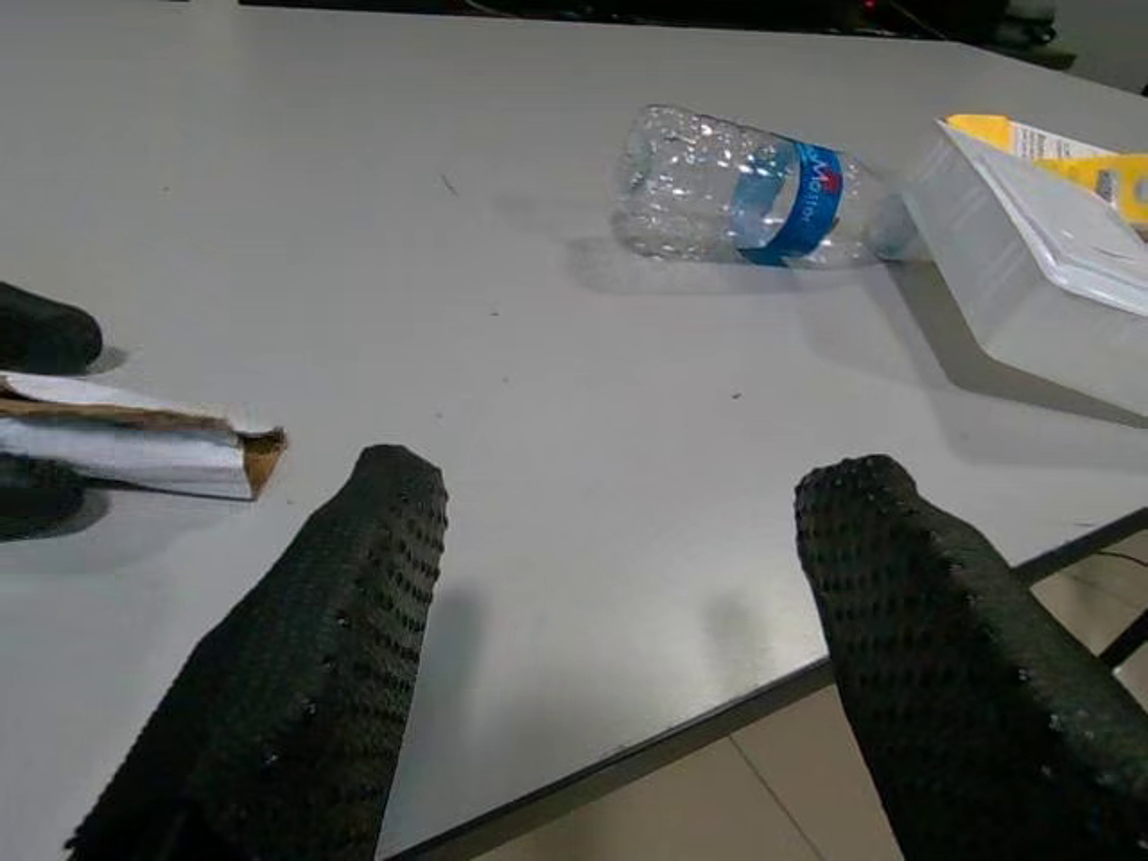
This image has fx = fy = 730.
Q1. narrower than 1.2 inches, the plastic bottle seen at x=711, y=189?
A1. No

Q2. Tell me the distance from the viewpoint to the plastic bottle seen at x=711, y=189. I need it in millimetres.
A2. About 301 millimetres from the camera.

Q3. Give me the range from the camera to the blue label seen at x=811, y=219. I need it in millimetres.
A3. The depth is 308 millimetres.

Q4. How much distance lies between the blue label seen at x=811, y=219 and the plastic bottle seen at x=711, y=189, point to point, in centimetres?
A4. roughly 5 centimetres

